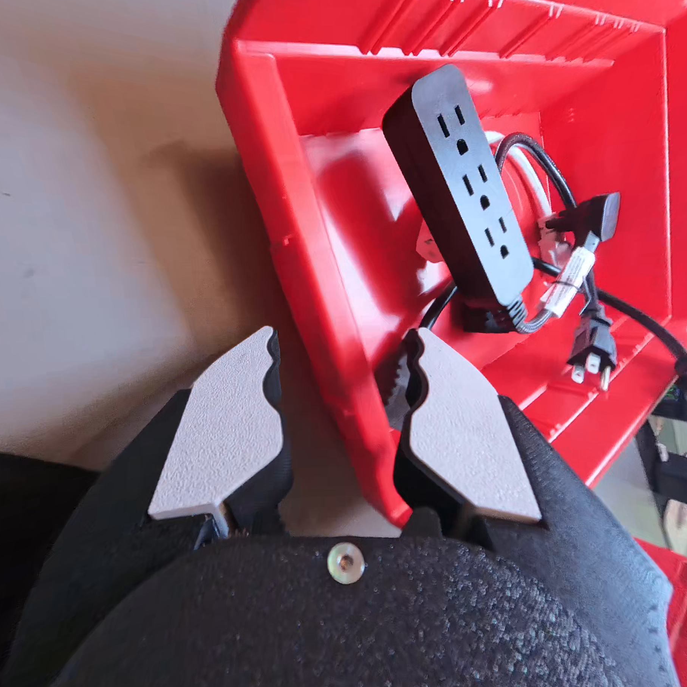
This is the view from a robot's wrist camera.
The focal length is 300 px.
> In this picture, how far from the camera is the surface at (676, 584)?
Roughly 25.9 centimetres
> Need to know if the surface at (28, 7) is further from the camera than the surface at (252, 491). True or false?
True
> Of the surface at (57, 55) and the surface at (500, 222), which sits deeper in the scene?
The surface at (500, 222)
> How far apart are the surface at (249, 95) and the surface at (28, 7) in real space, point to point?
Roughly 9.2 centimetres
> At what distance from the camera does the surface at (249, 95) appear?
Roughly 10.4 centimetres
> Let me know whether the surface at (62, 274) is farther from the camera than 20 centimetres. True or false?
False
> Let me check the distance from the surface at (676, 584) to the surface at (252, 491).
Roughly 41.1 centimetres
